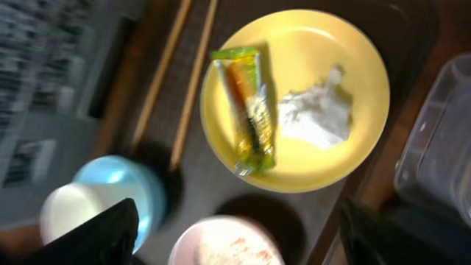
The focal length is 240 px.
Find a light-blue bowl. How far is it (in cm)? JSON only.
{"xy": [110, 169], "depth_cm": 29.0}
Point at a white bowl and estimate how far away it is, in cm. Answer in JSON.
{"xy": [221, 231], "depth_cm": 27.2}
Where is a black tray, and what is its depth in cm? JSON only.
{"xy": [396, 22], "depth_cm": 23.3}
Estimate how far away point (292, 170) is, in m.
0.25
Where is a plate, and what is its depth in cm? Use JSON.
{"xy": [307, 41], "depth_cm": 25.7}
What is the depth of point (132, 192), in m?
0.27
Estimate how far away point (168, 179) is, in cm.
30.6
